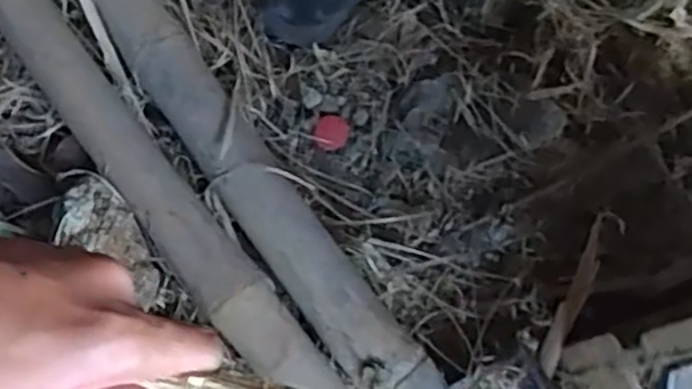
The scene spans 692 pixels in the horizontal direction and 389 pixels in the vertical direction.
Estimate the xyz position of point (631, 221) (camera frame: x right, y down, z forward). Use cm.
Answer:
(23.4, 2.2, 69.0)

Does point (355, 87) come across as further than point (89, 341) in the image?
Yes

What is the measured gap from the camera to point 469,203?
680 millimetres

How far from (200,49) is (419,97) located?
0.636ft

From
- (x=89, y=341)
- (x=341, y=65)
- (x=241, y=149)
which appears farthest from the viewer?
(x=341, y=65)

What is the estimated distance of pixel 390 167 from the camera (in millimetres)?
673

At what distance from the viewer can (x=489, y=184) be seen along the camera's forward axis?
2.258ft

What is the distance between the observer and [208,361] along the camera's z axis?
0.874ft

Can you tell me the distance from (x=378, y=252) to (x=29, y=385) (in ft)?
1.36

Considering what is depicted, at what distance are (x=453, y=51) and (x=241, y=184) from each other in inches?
9.65

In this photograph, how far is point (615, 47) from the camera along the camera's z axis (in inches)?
28.68

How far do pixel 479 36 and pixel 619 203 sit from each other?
18.5 cm

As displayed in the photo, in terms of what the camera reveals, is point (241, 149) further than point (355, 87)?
No

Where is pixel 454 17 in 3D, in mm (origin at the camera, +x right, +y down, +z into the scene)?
(95, -159, 717)

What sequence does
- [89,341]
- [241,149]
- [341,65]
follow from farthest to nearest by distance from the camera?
1. [341,65]
2. [241,149]
3. [89,341]

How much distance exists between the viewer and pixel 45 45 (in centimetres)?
57.7

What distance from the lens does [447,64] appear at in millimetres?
693

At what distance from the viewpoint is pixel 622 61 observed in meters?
0.72

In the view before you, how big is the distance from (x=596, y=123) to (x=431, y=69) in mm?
152

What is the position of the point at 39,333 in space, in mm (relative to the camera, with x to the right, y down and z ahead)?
(-94, 43, 229)

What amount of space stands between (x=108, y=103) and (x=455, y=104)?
297 mm

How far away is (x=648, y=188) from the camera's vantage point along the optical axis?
69.8 centimetres
